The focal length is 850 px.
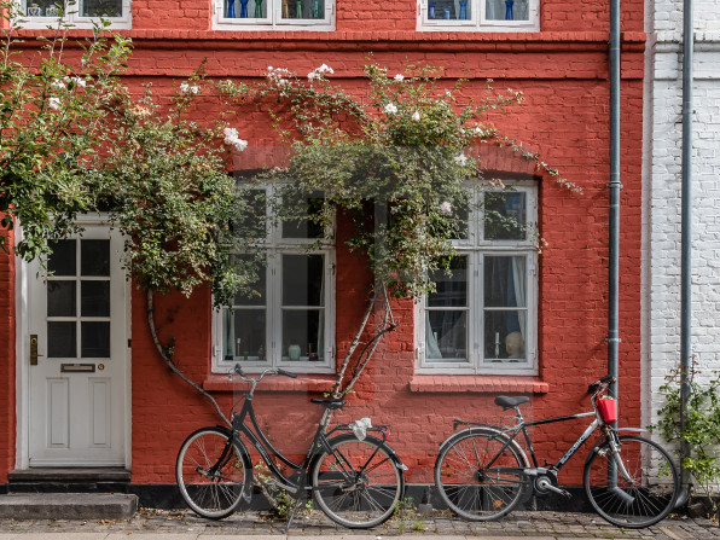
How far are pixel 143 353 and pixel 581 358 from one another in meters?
3.98

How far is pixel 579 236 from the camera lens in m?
7.73

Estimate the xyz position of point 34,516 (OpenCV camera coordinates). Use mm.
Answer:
(-2711, 2056, 7167)

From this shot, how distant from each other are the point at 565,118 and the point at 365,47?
1948 mm

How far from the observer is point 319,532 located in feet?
22.2

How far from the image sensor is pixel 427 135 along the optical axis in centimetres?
730

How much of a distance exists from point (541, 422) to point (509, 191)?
2137 mm

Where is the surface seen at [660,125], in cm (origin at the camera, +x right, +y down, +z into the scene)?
(273, -132, 767)

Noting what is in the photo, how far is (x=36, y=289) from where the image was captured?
7971 millimetres

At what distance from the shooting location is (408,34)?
7.74 metres

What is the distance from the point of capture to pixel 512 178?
7.84 meters

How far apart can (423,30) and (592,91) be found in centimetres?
165

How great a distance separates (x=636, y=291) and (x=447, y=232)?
74.8 inches

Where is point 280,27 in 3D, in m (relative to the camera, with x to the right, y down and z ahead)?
(-0.74, -2.27, 8.00)

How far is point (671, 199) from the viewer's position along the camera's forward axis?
7657mm

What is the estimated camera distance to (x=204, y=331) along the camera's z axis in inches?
305

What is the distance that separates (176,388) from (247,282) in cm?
125

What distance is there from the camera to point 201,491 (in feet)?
24.2
